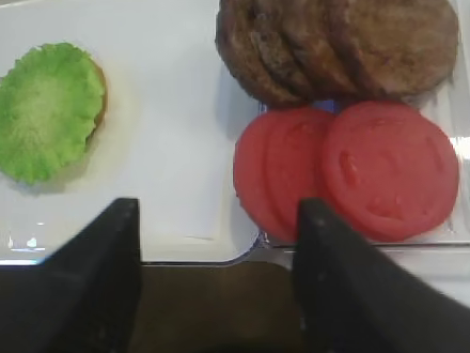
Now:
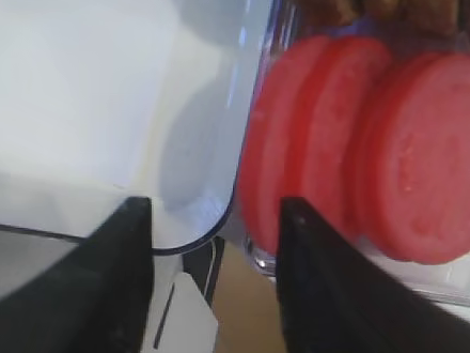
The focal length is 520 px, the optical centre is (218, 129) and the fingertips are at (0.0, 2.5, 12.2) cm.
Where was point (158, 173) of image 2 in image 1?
[230, 227]
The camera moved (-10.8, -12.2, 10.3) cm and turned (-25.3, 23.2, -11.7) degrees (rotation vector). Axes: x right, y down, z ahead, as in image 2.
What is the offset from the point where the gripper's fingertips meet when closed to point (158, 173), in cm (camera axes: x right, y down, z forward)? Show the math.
Same point in image 1: (230, 227)
Lens distortion: small
Corrected for the turn = (230, 227) rotated by (25.3, -23.2, 11.7) degrees = (8, -34)
Disparity in y = -34 − 173 = -207 px
Pixels from centre = -34 − 129 = -163 px
Depth = (focal length × move down − pixels from centre × move ahead) ÷ disparity = (520 × (-12.2) − (-163) × 10.3) ÷ (-207) = (-6344 − (-1678.9)) ÷ (-207) = -4665.1 ÷ (-207) = 22.5 cm
Right of the camera = (x − centre x) × depth ÷ focal length = (158 − 218) × 22.5 ÷ 520 = -2.6 cm
Down from the camera = (y − centre y) × depth ÷ focal length = (173 − 129) × 22.5 ÷ 520 = 1.9 cm
From the fingertips = (right, down, depth) − fingertips = (-2.6, 1.9, 22.5) − (0.0, 2.5, 12.2) = (-2.6, -0.6, 10.3) cm
Would closing now pinch that exact spot? no
